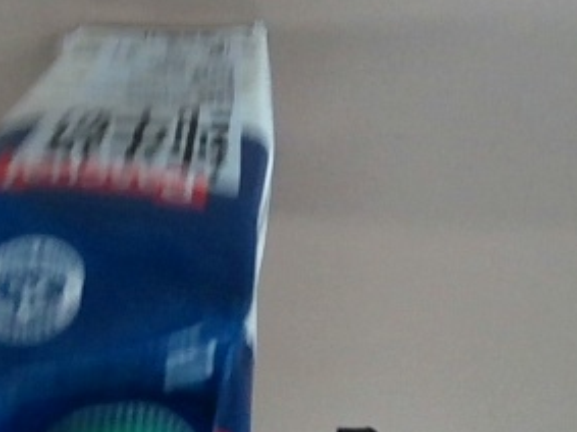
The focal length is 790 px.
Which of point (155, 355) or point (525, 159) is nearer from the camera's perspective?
point (155, 355)

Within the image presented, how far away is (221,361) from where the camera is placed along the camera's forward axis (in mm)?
116

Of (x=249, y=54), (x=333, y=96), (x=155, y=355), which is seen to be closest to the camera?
(x=155, y=355)

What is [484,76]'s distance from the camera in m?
0.305

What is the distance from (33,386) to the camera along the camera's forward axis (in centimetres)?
10.9

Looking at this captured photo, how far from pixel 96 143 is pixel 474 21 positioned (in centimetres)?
17.9

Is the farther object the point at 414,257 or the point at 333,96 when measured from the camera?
the point at 414,257

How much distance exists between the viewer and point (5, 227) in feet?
0.421

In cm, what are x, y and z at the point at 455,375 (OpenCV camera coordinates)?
(7.1, 6.9, 36.8)

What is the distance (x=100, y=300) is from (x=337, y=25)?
0.197 m

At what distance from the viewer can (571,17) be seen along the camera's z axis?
0.298 m

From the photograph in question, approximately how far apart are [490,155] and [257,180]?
0.578ft

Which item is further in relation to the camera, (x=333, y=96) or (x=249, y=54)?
(x=333, y=96)

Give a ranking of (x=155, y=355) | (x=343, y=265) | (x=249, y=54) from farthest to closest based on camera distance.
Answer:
(x=343, y=265) → (x=249, y=54) → (x=155, y=355)

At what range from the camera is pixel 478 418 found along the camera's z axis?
0.380m

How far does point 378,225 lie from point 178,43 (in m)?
0.116

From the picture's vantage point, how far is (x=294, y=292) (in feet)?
1.122

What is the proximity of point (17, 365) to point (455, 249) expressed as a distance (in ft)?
0.828

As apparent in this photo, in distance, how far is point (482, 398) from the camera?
375 mm

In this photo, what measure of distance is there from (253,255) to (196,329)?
0.024 m

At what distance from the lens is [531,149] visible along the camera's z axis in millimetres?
321

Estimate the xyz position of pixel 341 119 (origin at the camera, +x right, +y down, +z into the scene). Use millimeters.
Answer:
(19, -37, 308)

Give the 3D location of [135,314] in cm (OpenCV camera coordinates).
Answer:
(-2.3, 1.5, 11.6)
